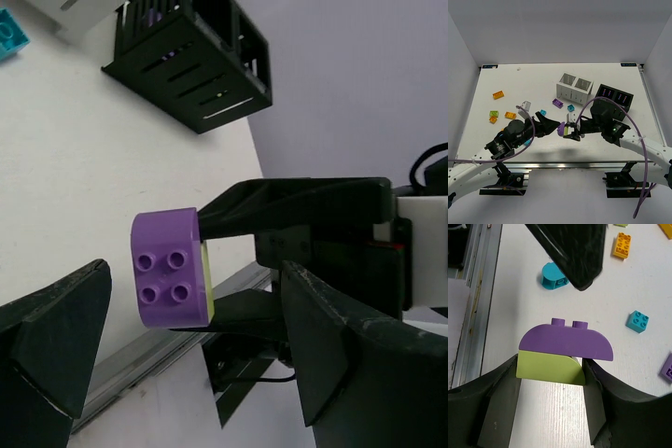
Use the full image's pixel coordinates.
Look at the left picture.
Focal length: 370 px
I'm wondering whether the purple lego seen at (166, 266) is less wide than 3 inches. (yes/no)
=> yes
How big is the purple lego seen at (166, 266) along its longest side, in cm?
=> 6.0
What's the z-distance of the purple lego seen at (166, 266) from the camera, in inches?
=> 7.1
